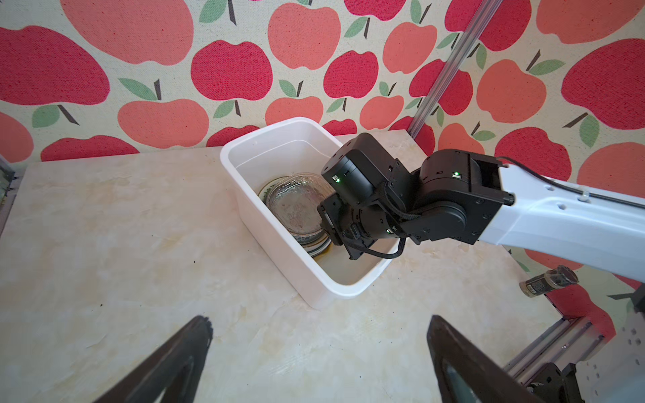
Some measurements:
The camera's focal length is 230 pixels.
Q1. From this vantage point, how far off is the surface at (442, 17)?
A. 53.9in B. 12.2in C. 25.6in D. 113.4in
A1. C

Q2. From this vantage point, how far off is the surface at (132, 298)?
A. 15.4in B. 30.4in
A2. A

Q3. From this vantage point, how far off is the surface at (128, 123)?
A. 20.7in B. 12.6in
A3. A

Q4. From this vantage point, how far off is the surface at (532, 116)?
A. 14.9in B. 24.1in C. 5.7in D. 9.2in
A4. B

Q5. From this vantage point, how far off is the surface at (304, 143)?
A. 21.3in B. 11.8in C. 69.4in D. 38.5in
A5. A

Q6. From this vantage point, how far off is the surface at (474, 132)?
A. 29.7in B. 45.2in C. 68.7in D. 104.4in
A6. A

